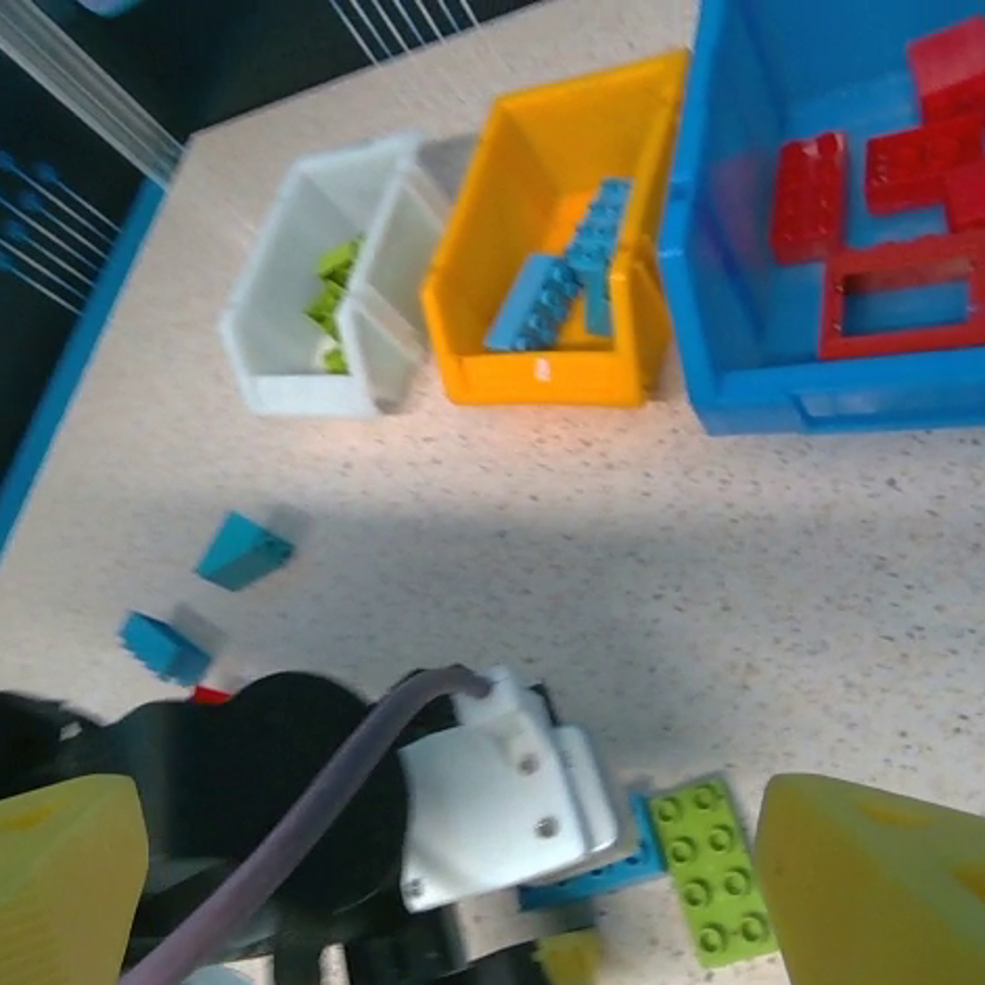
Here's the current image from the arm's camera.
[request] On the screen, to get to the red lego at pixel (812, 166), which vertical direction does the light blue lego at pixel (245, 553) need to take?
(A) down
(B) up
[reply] (B)
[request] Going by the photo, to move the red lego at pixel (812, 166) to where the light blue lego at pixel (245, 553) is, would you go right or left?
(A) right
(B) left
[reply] (B)
